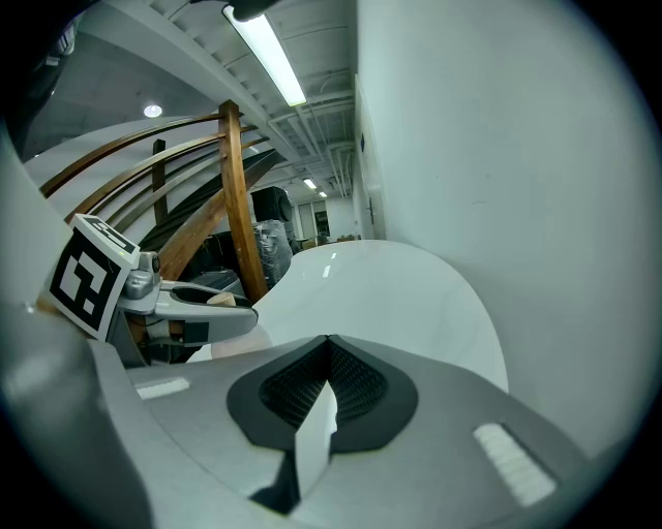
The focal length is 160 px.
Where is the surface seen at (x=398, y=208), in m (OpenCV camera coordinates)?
(0.366, -0.300, 0.779)

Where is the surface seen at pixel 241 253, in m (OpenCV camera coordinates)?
(-0.755, -0.088, 1.230)

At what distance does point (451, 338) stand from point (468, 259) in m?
0.250

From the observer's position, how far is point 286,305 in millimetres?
339

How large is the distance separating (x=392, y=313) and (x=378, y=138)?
109.2 cm

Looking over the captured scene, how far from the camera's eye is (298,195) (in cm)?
324.4

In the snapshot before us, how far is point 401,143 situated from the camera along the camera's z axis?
0.537m

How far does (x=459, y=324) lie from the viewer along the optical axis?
7.01 inches

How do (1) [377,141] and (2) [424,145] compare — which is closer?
(2) [424,145]

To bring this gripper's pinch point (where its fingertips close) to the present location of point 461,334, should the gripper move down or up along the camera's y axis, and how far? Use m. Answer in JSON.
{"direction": "down", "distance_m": 0.040}

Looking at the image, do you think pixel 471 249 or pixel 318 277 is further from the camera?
pixel 318 277

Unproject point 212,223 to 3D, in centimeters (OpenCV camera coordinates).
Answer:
(-89.2, -30.5, 100.8)

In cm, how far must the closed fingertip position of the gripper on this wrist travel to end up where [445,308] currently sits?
22.8

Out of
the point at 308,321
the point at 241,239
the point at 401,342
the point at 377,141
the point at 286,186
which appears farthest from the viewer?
the point at 286,186

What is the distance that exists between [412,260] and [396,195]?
48.2 centimetres

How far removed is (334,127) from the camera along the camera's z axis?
1816mm

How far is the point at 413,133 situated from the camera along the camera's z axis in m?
0.422

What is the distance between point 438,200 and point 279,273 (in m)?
1.671

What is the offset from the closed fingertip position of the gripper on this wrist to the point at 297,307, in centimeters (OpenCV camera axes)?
(-6.4, 4.0, 21.7)

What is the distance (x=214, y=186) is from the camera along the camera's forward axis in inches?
55.83

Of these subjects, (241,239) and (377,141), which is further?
(241,239)

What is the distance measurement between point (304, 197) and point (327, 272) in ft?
10.612

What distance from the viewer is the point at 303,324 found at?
0.264 meters

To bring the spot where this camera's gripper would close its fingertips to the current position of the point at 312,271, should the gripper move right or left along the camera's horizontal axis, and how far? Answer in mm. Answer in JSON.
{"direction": "left", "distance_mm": 55}

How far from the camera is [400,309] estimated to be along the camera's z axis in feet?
0.826

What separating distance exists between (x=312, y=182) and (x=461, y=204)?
324.8cm

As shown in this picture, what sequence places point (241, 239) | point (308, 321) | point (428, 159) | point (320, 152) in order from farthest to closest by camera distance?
1. point (320, 152)
2. point (241, 239)
3. point (428, 159)
4. point (308, 321)
